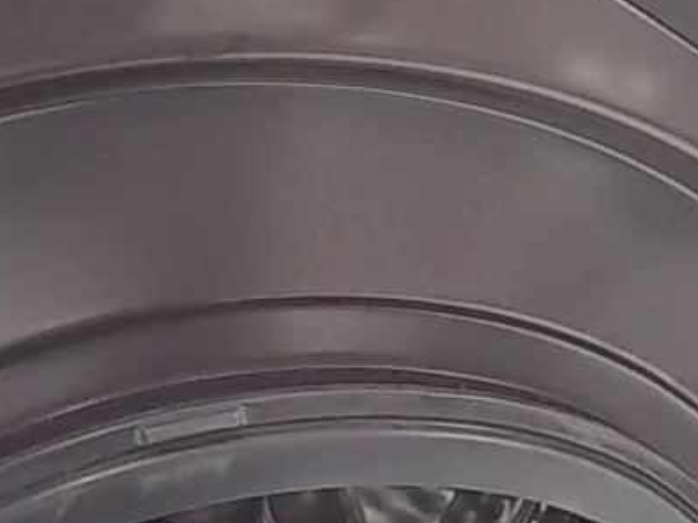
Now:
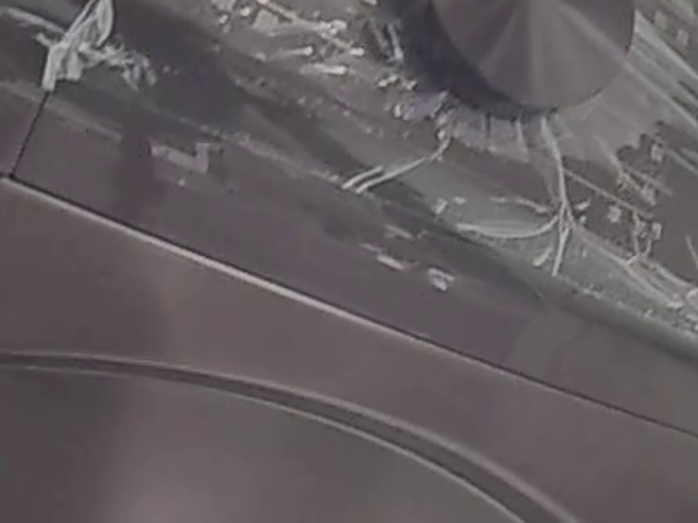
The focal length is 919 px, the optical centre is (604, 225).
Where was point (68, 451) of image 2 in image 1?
[458, 186]
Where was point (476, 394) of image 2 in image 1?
out of view
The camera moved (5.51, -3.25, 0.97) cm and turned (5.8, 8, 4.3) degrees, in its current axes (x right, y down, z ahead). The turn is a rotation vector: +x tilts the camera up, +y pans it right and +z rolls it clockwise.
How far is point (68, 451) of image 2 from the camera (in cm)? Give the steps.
Match in image 1: (458, 186)
Lens distortion: too large to triangulate
Depth by eye ≈ 16.9 cm
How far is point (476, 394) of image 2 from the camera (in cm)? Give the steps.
Match in image 1: out of view, so can't triangulate
Depth by eye ≈ 22.2 cm
